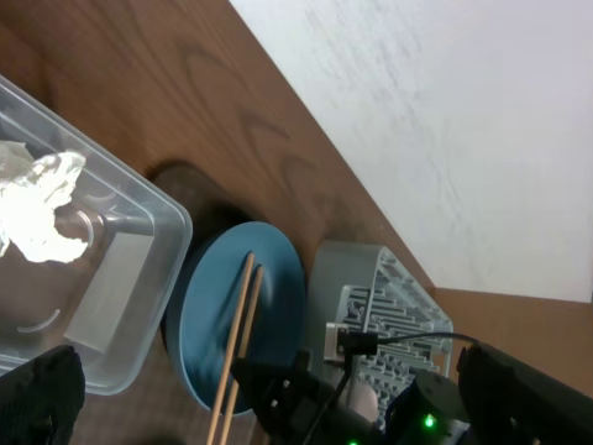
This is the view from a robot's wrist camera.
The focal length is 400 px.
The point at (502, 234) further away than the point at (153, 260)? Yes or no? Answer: Yes.
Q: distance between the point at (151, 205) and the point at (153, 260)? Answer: 4.1 centimetres.
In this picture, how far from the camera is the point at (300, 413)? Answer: 35.8 centimetres.
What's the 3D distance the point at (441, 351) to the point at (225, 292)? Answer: 66.3 centimetres.
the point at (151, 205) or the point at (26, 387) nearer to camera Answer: The point at (26, 387).
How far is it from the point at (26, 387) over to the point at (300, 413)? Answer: 32.4 centimetres.
